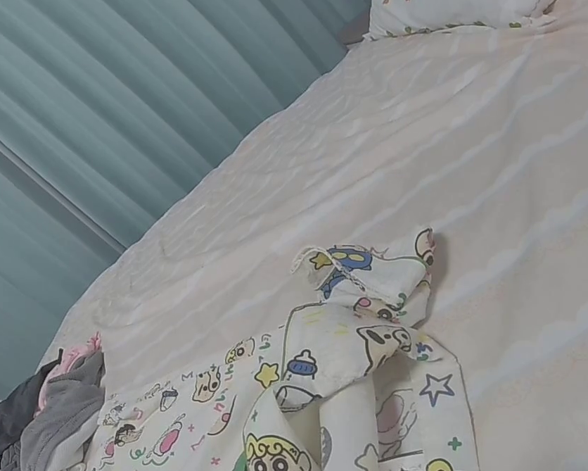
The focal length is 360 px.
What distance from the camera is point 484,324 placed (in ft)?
0.783

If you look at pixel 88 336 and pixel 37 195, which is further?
pixel 37 195

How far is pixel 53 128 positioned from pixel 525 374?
1.713m

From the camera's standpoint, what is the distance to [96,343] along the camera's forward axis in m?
0.757

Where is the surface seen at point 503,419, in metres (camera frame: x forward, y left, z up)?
(0.184, -0.126, -0.099)

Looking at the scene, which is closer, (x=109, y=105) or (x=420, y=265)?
(x=420, y=265)

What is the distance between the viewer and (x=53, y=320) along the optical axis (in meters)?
1.727

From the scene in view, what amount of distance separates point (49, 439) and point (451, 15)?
1025 mm

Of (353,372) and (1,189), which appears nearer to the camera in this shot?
(353,372)

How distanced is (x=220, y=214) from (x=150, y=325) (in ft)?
1.008

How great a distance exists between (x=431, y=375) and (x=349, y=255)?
0.125m

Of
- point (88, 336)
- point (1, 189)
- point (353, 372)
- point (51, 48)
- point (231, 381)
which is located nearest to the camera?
point (353, 372)

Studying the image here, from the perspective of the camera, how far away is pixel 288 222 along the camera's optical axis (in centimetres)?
52.8

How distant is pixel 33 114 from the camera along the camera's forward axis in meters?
1.291

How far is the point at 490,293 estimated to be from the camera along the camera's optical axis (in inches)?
9.96

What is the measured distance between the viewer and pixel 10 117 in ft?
4.145

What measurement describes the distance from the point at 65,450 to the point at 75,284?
149.6 cm

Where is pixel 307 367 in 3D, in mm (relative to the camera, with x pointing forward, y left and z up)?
(221, -10, -82)

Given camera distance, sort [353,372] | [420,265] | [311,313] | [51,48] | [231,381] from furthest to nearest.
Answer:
[51,48] → [231,381] → [420,265] → [311,313] → [353,372]

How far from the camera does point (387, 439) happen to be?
0.215 meters

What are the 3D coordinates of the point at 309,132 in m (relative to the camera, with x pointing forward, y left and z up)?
(0.814, -0.038, 0.227)

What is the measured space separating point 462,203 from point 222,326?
307mm

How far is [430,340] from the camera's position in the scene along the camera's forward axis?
25.0 centimetres
